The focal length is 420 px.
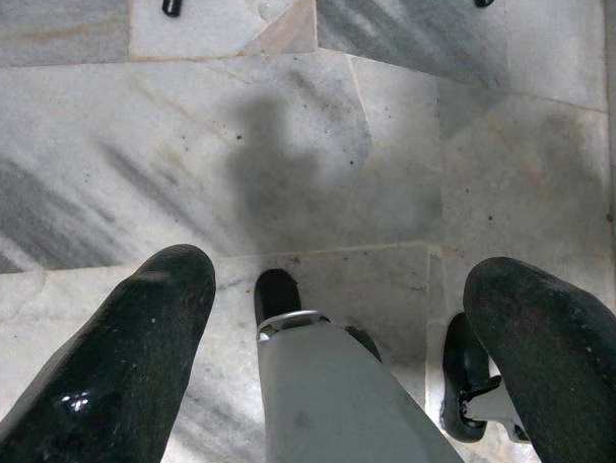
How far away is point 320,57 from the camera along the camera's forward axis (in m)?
0.66

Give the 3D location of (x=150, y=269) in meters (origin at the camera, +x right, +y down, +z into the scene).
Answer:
(-0.031, 0.008, 0.083)

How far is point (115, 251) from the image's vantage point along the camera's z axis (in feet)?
2.07

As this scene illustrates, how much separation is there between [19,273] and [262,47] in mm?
505

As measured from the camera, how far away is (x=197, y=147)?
25.26 inches

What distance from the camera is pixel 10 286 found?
62.1cm

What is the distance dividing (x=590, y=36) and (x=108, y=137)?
816 mm

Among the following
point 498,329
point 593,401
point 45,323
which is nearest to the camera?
point 593,401

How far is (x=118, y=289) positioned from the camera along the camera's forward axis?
7.4cm

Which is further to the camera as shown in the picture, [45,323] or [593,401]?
[45,323]

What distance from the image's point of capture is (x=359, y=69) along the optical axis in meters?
0.67

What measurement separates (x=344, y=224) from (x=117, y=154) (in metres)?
0.36

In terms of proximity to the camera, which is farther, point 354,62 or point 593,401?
point 354,62

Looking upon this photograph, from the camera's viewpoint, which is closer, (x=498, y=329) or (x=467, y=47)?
(x=498, y=329)

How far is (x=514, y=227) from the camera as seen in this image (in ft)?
2.22

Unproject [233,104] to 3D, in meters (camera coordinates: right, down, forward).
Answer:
(-0.115, -0.198, 0.648)

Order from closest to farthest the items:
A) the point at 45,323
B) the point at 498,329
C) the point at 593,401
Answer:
the point at 593,401
the point at 498,329
the point at 45,323

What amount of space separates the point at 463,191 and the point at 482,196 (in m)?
0.03

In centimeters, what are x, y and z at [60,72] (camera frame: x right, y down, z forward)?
(-37.7, -24.2, 63.5)

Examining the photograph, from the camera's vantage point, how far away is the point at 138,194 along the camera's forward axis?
0.63 meters

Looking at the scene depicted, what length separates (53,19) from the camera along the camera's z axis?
64.0 cm

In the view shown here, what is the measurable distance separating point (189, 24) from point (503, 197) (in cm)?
57.4

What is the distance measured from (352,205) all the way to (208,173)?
0.752 feet
